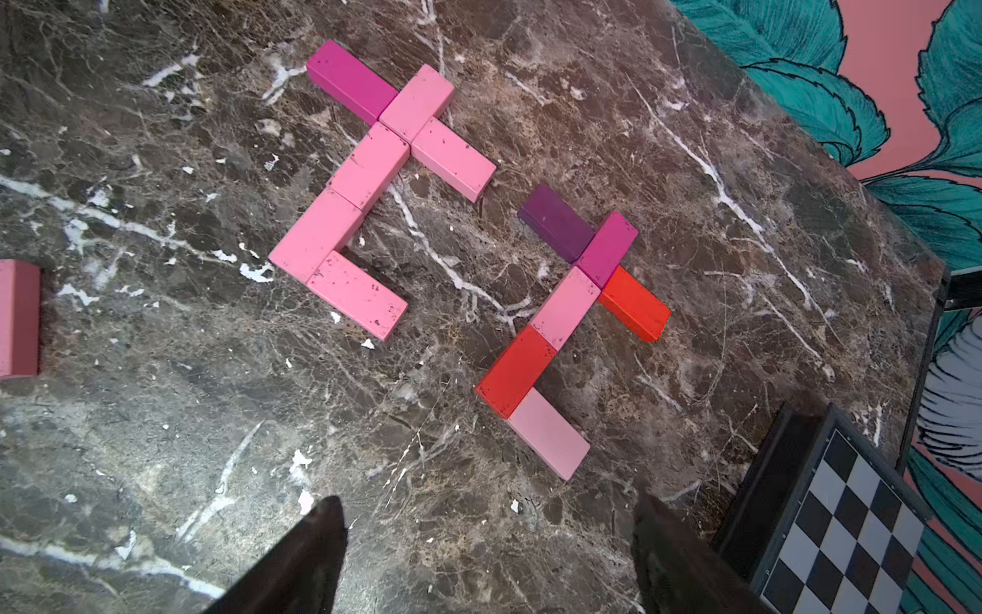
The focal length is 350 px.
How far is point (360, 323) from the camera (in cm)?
22.9
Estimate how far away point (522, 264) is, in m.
0.280
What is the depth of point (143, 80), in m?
0.234
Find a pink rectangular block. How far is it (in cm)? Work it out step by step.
Pixel: (537, 420)
Edges: (519, 404), (579, 464)
Apparent size = √((579 - 519)² + (464 - 404)²) = 85 px
Physical size ≈ 6.0 cm
Depth = focal length · physical size / apparent size = 350 · 6.0 / 85 = 24.7 cm
